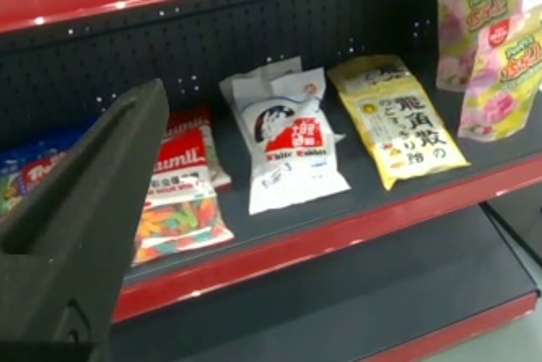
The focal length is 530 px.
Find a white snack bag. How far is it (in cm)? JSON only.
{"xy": [287, 131], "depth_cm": 77.9}
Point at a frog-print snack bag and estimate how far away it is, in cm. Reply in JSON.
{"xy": [518, 43], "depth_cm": 74.8}
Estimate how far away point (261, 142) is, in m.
0.78
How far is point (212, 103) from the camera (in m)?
0.89
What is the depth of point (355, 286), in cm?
114.2
